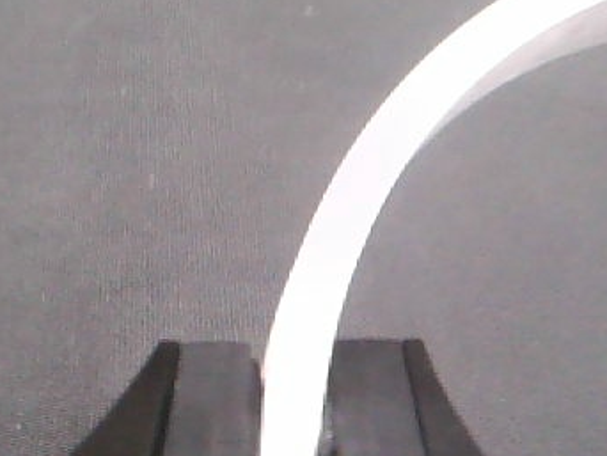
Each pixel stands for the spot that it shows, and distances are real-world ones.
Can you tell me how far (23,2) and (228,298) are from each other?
0.845 ft

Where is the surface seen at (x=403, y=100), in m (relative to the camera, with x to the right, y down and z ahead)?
(0.014, -0.018, 0.125)

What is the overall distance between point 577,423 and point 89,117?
29.4cm

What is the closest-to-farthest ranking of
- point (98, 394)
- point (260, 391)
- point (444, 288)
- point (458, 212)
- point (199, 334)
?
point (260, 391), point (98, 394), point (199, 334), point (444, 288), point (458, 212)

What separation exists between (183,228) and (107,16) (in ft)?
0.58

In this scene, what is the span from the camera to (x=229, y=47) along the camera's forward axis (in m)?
0.54

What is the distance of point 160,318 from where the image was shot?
40.8 cm

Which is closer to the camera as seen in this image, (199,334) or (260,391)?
(260,391)

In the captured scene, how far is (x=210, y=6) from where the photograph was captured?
562mm

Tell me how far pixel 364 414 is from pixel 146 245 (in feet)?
1.14

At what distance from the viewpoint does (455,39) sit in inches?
5.06

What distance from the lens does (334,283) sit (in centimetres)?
11.6

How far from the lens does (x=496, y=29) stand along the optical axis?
0.13m

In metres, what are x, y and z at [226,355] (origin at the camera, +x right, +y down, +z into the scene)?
(-0.010, 0.016, 0.110)

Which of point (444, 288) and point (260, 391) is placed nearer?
point (260, 391)

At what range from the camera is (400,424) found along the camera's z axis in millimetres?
96

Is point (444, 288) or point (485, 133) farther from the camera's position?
point (485, 133)

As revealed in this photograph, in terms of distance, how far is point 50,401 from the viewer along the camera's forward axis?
37.6cm

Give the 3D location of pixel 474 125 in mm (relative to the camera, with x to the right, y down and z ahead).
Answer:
(101, -61, 519)

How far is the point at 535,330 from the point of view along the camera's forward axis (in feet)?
1.42

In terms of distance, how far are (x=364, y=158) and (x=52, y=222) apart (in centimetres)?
34.0

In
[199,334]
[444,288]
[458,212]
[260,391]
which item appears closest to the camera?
[260,391]

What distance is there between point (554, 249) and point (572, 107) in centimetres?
11.8
